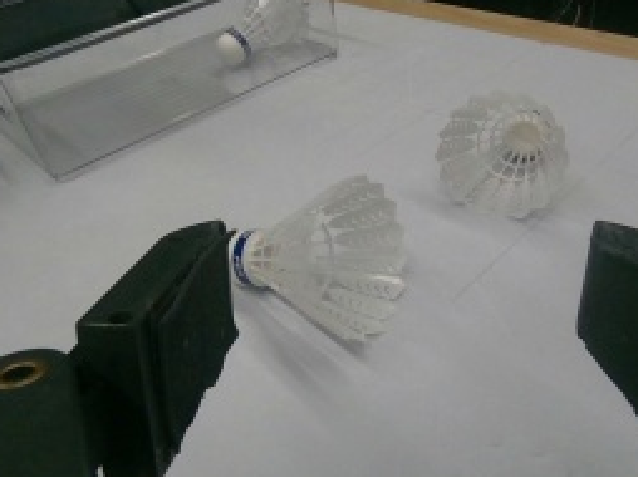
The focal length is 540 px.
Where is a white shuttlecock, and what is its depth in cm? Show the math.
Position in the image: (503, 151)
Endpoints: (441, 139), (566, 166)
Span in pixels = sqrt((566 - 441)**2 + (166 - 139)**2) = 128 px
Actual span ~ 6.1 cm
Depth = focal length * actual span / span in pixels = 540 * 6.1 / 128 = 25.7 cm
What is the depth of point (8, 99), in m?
0.310
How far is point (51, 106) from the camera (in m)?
0.324
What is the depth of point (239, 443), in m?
0.192
